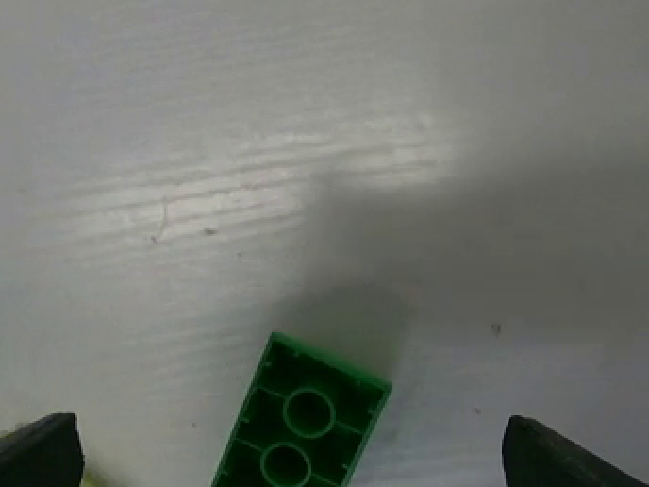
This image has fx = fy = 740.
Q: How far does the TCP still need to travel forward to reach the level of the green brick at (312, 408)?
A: 26 millimetres
